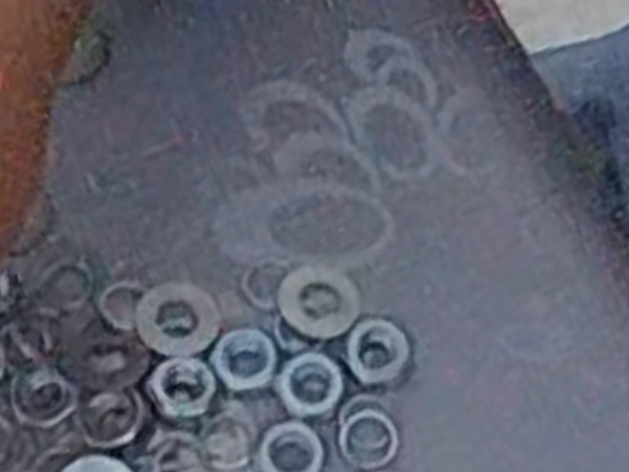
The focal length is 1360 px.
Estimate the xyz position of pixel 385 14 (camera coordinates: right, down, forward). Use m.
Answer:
(0.016, -0.049, 0.302)

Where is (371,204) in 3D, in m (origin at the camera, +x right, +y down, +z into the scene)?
(0.012, -0.007, 0.281)

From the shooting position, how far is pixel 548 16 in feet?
4.01

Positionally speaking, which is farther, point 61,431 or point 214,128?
point 214,128

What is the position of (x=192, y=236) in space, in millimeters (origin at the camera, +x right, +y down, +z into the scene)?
(-25, 0, 277)

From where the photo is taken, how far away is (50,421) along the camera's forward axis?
25.6 cm

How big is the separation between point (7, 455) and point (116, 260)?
0.04 m

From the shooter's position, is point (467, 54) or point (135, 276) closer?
point (135, 276)

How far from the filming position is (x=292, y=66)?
0.29 meters

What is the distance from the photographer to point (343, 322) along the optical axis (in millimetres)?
268

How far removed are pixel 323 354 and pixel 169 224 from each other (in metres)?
0.04

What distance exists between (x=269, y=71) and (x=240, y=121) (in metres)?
0.01

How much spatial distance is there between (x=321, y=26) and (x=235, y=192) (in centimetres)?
4.3

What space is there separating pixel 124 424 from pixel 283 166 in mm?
65

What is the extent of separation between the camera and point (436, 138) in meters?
0.29

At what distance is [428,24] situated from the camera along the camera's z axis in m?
0.30

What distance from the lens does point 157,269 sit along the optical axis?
0.27 m

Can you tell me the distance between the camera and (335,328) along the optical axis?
268 millimetres

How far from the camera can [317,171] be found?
285 mm

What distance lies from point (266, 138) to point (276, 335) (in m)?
0.04

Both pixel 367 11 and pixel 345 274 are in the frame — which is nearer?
pixel 345 274
